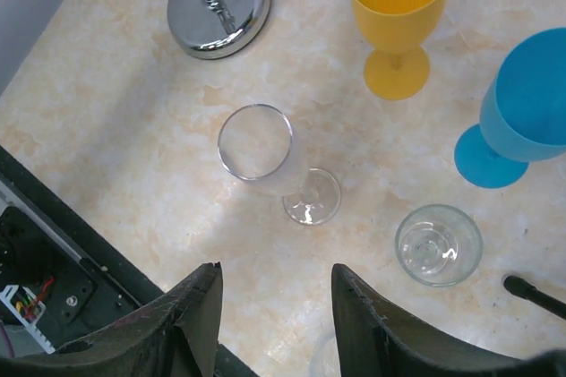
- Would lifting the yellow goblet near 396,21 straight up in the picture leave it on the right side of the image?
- Yes.
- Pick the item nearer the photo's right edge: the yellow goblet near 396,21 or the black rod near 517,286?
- The black rod.
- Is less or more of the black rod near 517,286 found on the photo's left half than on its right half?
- Less.
